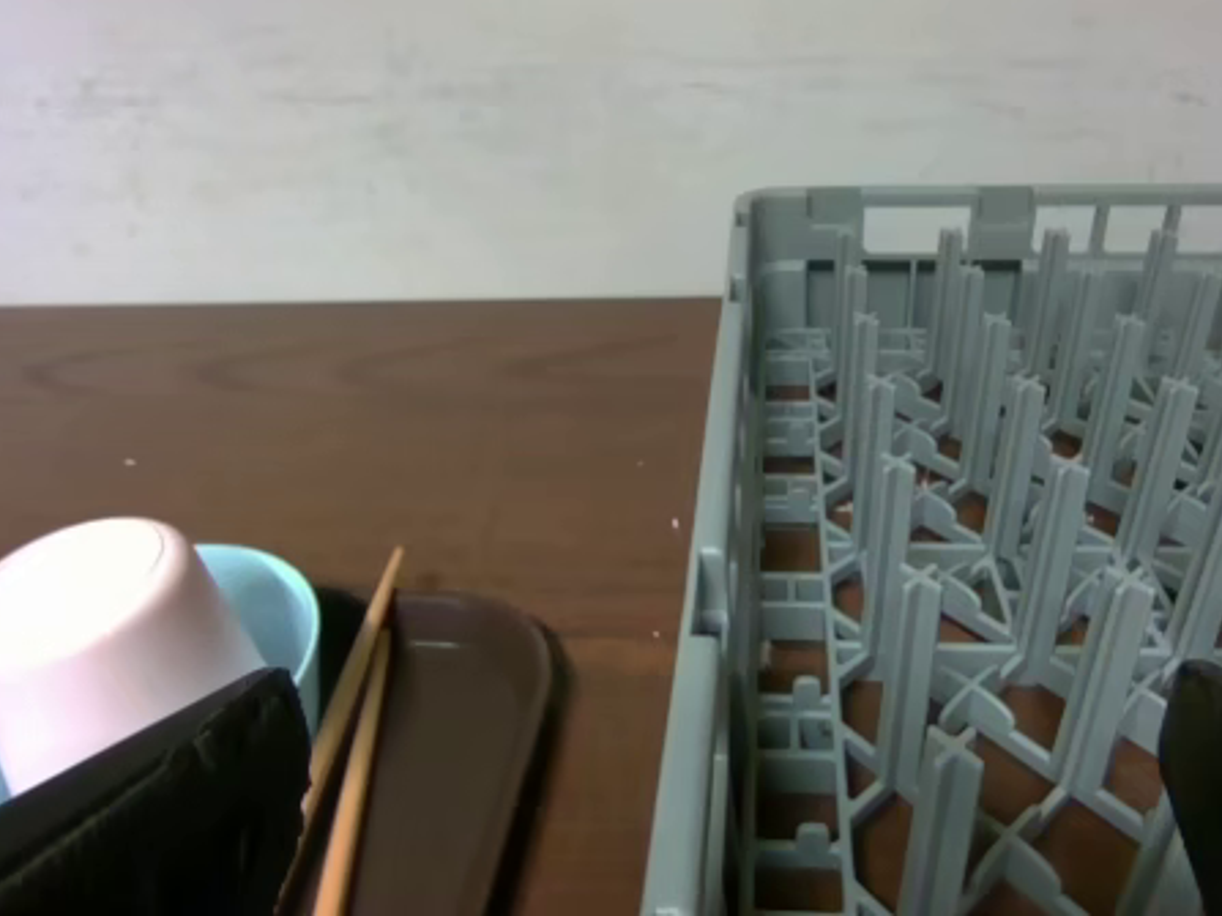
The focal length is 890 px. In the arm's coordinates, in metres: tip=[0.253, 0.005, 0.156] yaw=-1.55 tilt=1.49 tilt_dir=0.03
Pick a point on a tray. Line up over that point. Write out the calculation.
Tray: at (468, 679)
Spot straight below the gripper: below the image
Offset right in the image ≈ -0.098 m
Offset up in the image ≈ 0.169 m
Image right, in the arm's axes = (cos(yaw), sin(yaw)) = (cos(-1.55), sin(-1.55)) = (0.021, -1.000)
Image up, in the arm's axes = (-sin(yaw), cos(yaw)) = (1.000, 0.021)
Move = offset right · image right + offset up · image up = -0.098 · (0.021, -1.000) + 0.169 · (1.000, 0.021) = (0.167, 0.102) m
New position = tip + move = (0.253, 0.005) + (0.167, 0.102) = (0.420, 0.107) m
Distance to move = √(0.167² + 0.102²) = 0.196 m
Already lined up (within 0.02 m)? 0.196 ≥ 0.02, so no
